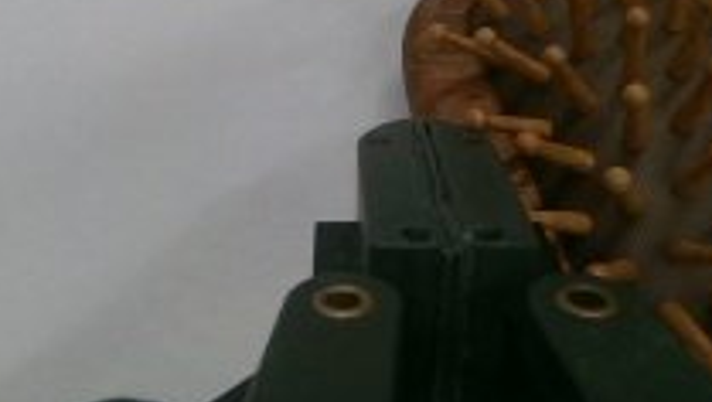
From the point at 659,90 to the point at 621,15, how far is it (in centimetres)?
1.2

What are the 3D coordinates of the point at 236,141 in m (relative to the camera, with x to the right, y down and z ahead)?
(-0.021, -0.011, 0.130)

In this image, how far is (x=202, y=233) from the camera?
0.12 m

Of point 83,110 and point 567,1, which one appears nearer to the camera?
point 567,1

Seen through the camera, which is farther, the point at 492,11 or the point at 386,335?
the point at 492,11

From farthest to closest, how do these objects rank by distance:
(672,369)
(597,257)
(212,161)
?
(212,161), (597,257), (672,369)

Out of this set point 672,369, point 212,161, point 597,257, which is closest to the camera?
point 672,369

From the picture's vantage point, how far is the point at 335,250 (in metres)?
0.09

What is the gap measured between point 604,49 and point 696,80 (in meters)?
0.01

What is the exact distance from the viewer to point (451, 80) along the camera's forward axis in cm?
10.8

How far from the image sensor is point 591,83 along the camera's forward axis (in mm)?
101

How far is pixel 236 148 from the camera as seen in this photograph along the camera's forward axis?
0.425 ft

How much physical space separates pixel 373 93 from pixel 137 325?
0.06 metres

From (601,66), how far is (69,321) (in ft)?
0.29

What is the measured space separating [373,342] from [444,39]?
2.24 inches

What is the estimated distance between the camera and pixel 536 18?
10.5cm

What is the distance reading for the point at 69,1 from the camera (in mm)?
146

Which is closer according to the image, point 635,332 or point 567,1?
point 635,332

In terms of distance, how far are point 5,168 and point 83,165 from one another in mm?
14

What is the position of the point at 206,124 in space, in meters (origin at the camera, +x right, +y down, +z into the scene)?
(-0.027, -0.014, 0.132)

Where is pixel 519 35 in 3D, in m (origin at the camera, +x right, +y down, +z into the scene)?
(0.025, -0.025, 0.110)

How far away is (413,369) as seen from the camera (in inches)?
3.04

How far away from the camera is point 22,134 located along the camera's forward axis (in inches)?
5.16
